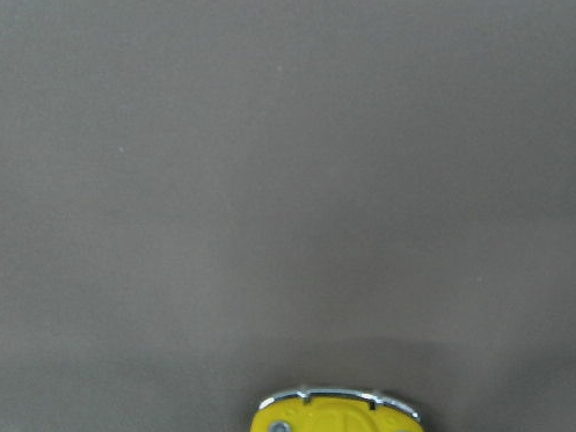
Prompt: How far apart are pixel (x=520, y=203) and pixel (x=14, y=301) in real space, point to point?
Response: 144 millimetres

Prompt: Need depth of pixel (x=121, y=35) from the camera.
Response: 141 millimetres

Prompt: Estimate how far from the lens pixel (x=329, y=184) is.
Response: 147 millimetres

Prompt: Tell me the distance from the viewpoint to pixel (x=14, y=301).
Response: 153 millimetres

Prompt: What is the depth value of pixel (x=376, y=184)?
Response: 147 millimetres

Prompt: Depth reading at pixel (x=92, y=112)?
Response: 145 millimetres

Prompt: I'm checking: pixel (x=520, y=203) further than 100 millimetres from the camera? Return a boolean.
Response: true

Prompt: Camera-to-pixel (x=539, y=75) range?
Response: 142 millimetres

